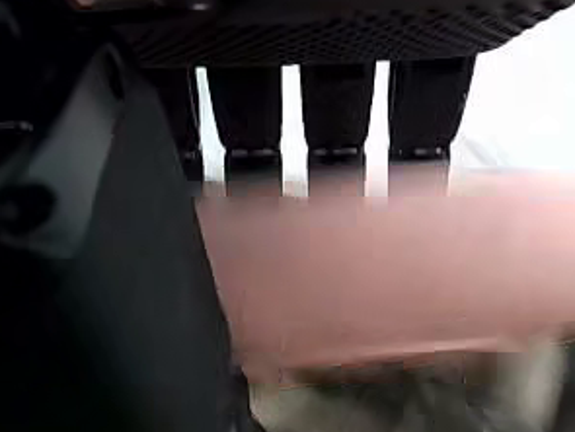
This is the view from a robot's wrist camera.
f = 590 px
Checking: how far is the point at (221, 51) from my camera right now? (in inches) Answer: approximately 3.1 in
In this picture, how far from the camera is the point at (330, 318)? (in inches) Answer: approximately 3.6 in
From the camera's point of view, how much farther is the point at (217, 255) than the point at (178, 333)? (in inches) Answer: approximately 1.0 in
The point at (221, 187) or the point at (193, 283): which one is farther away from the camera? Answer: the point at (221, 187)
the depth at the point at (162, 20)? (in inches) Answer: approximately 2.6 in
